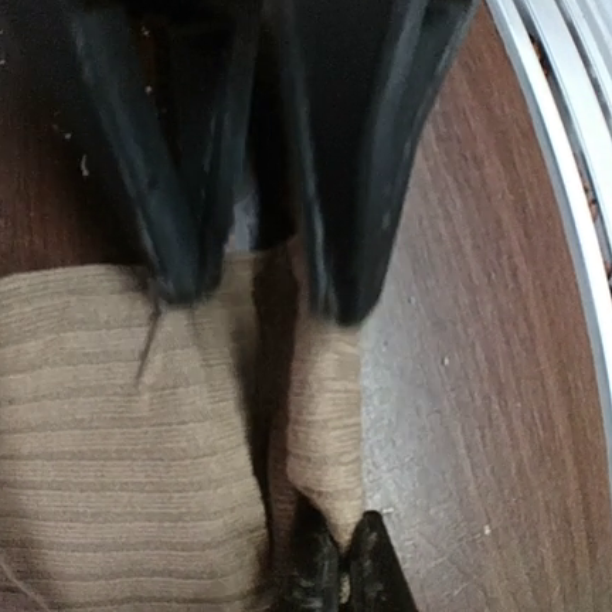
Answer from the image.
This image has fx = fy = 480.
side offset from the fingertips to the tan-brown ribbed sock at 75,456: 2.0 in to the left.
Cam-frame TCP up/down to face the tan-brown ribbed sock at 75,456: Up.
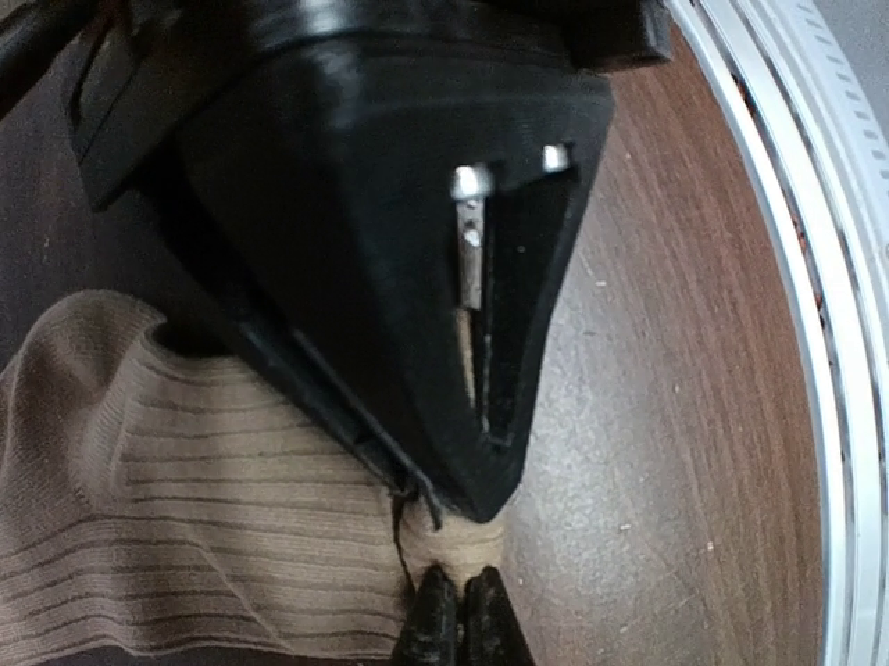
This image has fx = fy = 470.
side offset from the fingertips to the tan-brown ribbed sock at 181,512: 2.5 in to the left.
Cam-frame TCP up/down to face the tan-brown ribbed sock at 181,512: Up.
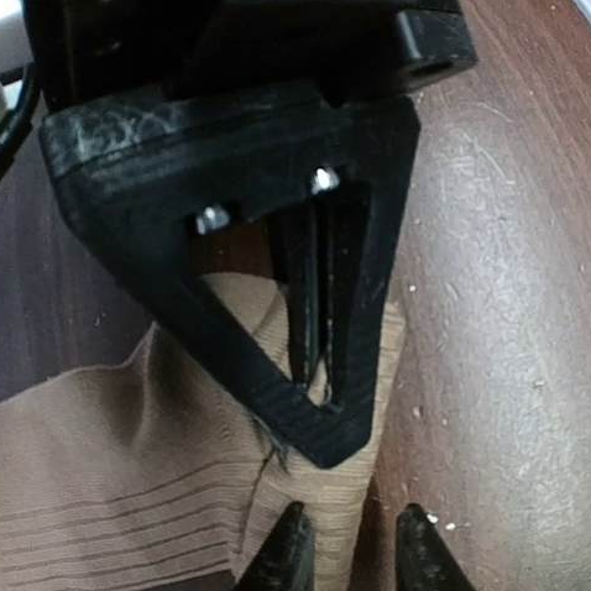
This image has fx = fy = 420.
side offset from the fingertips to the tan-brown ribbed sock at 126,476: 2.9 in to the left.
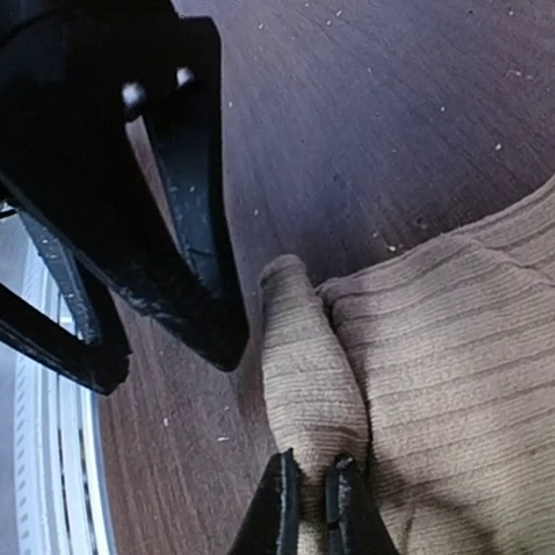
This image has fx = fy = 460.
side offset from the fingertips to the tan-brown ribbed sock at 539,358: 1.6 in to the right.
